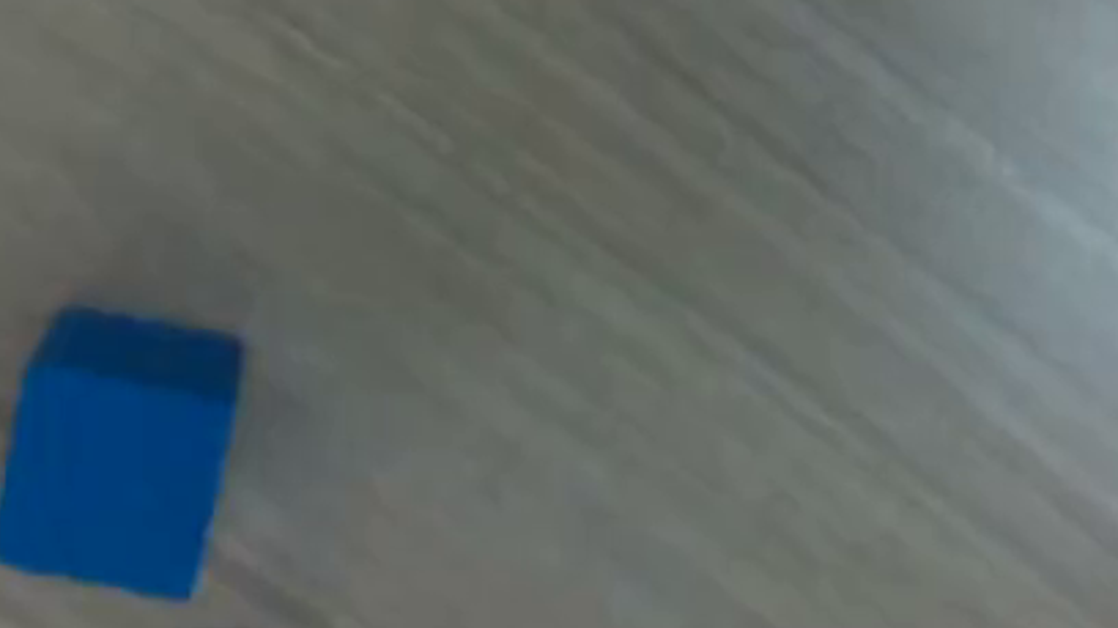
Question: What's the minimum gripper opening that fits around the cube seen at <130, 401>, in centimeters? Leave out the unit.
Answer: 2.5

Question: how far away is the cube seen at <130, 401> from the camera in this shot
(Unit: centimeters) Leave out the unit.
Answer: 19.7

